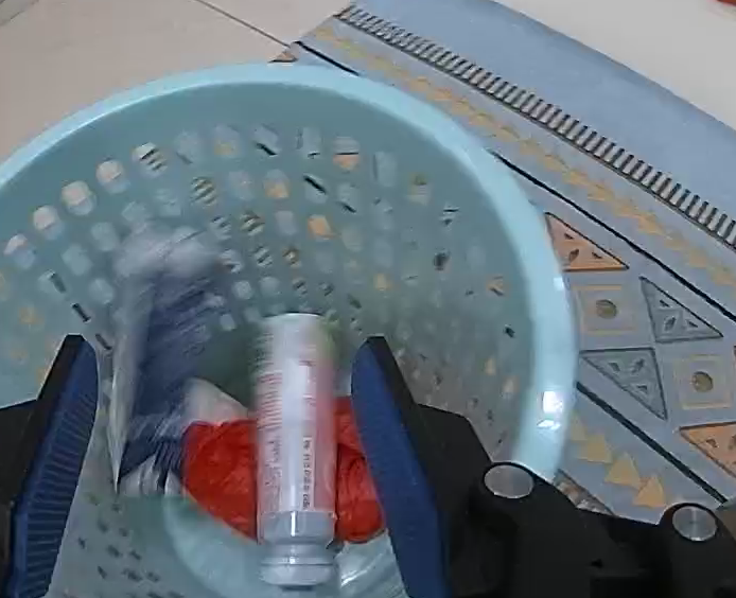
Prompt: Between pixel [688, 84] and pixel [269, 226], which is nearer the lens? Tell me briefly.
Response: It's pixel [269, 226].

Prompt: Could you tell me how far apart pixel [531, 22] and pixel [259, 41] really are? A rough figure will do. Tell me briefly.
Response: They're about 779 mm apart.

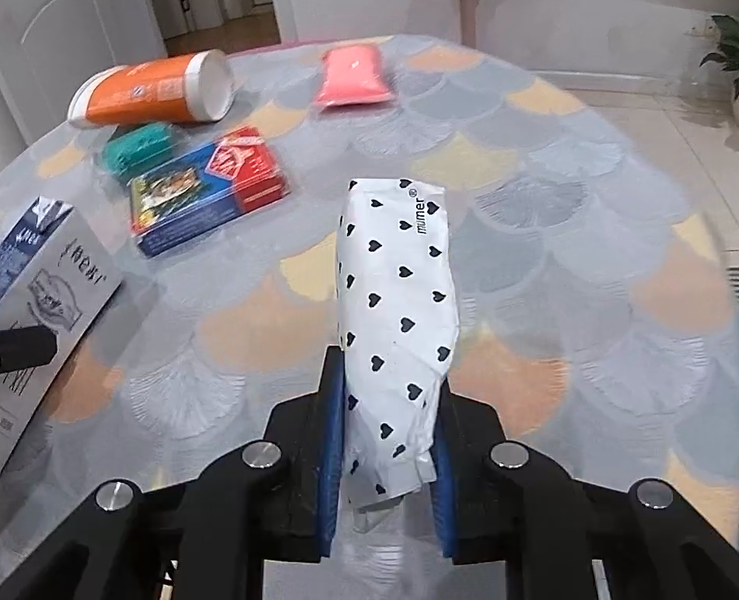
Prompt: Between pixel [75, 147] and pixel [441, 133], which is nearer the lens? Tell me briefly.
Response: It's pixel [441, 133].

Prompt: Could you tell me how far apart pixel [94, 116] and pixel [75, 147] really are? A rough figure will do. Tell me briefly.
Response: They're about 76 mm apart.

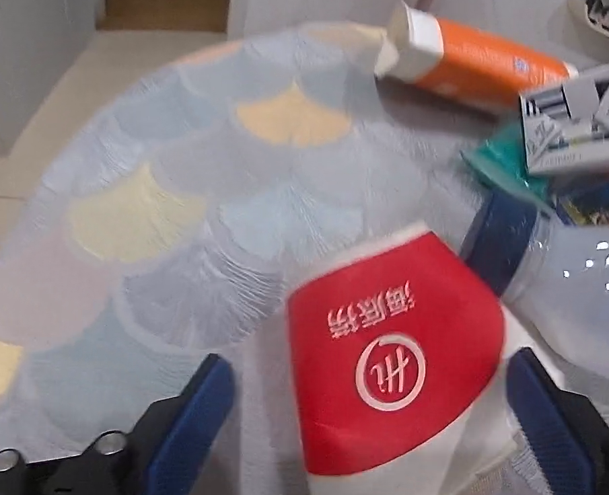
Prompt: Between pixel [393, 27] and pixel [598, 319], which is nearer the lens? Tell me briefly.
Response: It's pixel [598, 319].

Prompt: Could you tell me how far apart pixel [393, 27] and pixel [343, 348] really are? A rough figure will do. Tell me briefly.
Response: They're about 173 mm apart.

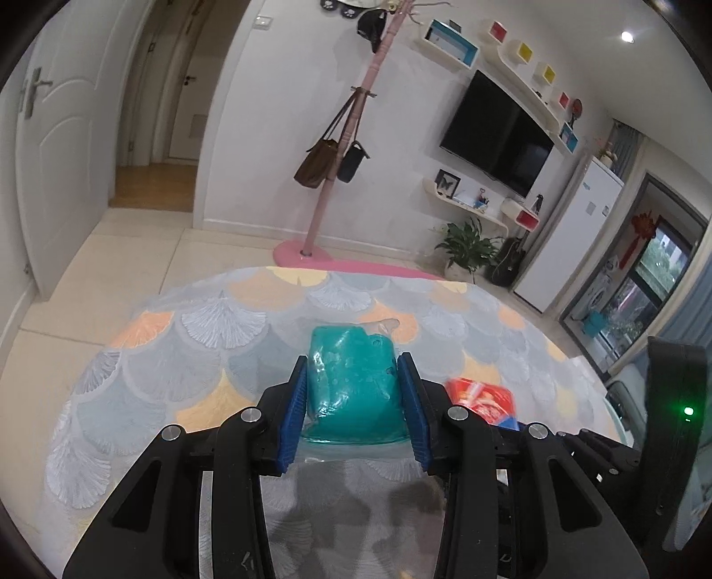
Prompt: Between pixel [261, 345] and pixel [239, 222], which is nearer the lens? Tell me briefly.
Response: It's pixel [261, 345].

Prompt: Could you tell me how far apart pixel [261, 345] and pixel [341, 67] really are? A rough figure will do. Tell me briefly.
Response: They're about 1531 mm apart.

